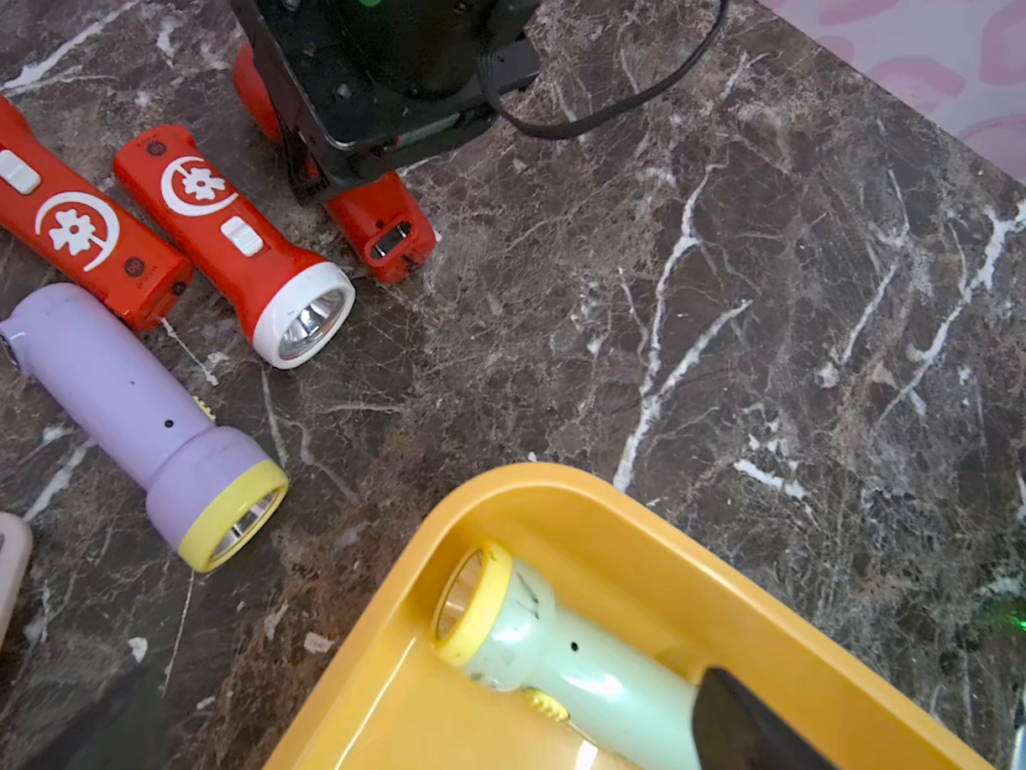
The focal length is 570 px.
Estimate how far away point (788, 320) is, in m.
0.315
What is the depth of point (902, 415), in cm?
30.9
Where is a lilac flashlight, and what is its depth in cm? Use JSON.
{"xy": [201, 467], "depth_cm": 20.0}
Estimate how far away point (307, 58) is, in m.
0.183
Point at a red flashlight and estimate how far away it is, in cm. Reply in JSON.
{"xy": [290, 295], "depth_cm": 22.0}
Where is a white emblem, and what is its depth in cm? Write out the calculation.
Pixel: (72, 233)
Edge pixels: (48, 200), (112, 250)
Span in the image = sqrt((112 - 48)^2 + (250 - 200)^2) = 81 px
Actual span ≈ 3.2 cm
Depth = focal length * actual span / span in the image = 570 * 3.2 / 81 = 22.5 cm
